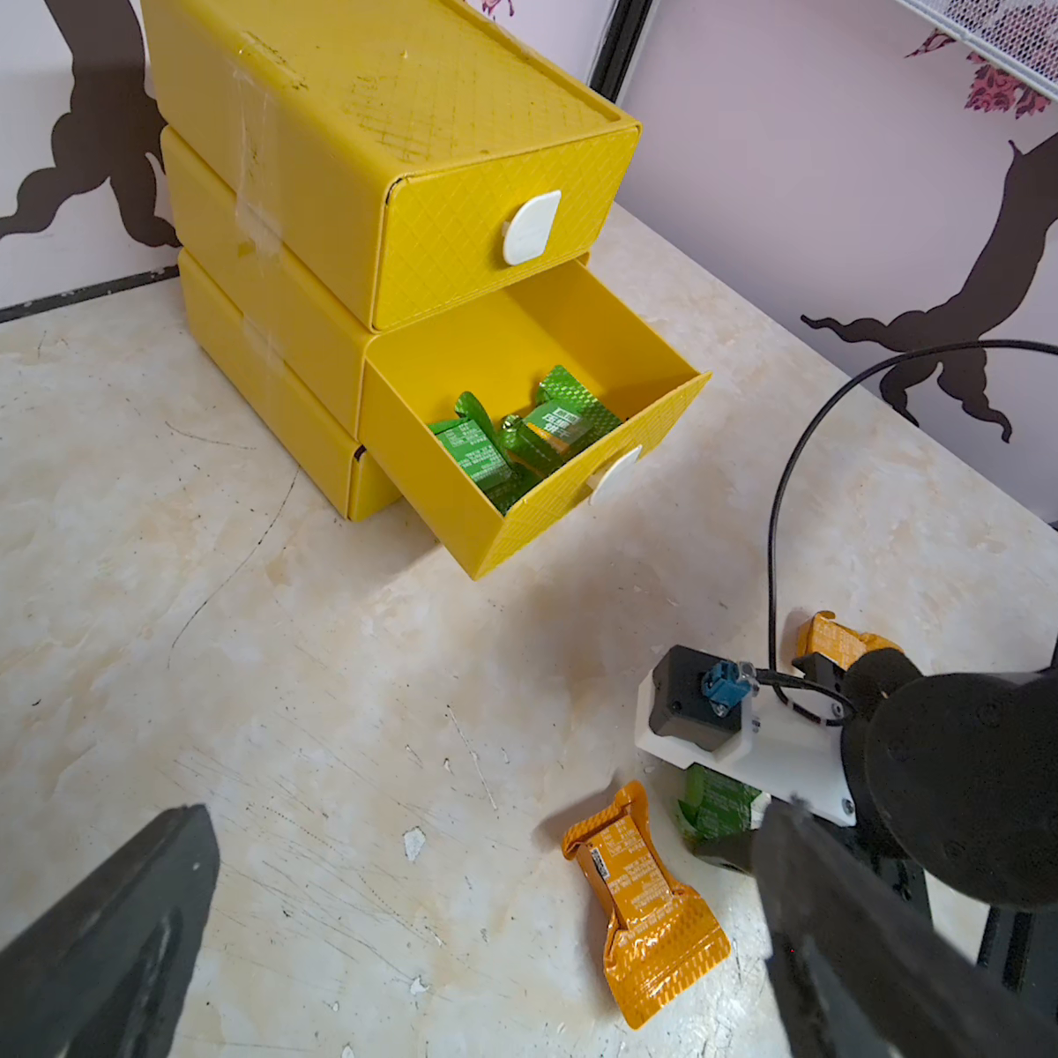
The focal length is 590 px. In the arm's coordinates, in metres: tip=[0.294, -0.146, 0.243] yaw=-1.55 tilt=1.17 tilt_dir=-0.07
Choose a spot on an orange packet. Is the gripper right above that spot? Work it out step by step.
Orange packet: at (667, 942)
Where the gripper would land: (366, 960)
Error right in the image ~ 0.146 m
Error up in the image ~ 0.008 m
Image right, in the arm's axes = (cos(yaw), sin(yaw)) = (cos(-1.55), sin(-1.55)) = (0.021, -1.000)
Image up, in the arm's axes = (-sin(yaw), cos(yaw)) = (1.000, 0.021)
Move = error right * image right + error up * image up = 0.146 * (0.021, -1.000) + 0.008 * (1.000, 0.021) = (0.011, -0.146) m
Target = tip + move = (0.294, -0.146) + (0.011, -0.146) = (0.305, -0.292) m
Distance to move = sqrt(0.011**2 + (-0.146)**2) = 0.146 m
Lined up (within 0.02 m)? 0.146 >= 0.02, so no
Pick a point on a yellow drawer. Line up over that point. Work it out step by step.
Yellow drawer: at (385, 126)
Where the gripper would land: (366, 960)
Error right in the image ~ -0.037 m, after correcting for the viewing angle (in raw pixels, the point is right of the landing spot)
Error up in the image ~ 0.263 m
Image right, in the arm's axes = (cos(yaw), sin(yaw)) = (cos(-1.55), sin(-1.55)) = (0.021, -1.000)
Image up, in the arm's axes = (-sin(yaw), cos(yaw)) = (1.000, 0.021)
Move = error right * image right + error up * image up = -0.037 * (0.021, -1.000) + 0.263 * (1.000, 0.021) = (0.262, 0.043) m
Target = tip + move = (0.294, -0.146) + (0.262, 0.043) = (0.556, -0.103) m
Distance to move = sqrt(0.262**2 + 0.043**2) = 0.266 m
Lined up before the move (within 0.02 m)? 0.266 >= 0.02, so no
